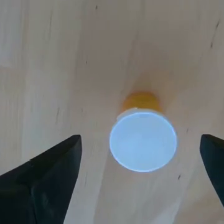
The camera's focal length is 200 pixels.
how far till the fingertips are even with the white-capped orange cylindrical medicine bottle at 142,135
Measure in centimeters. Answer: 2.3 cm.
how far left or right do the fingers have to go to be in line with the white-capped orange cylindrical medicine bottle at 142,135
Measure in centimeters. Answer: Right 0.6 cm.
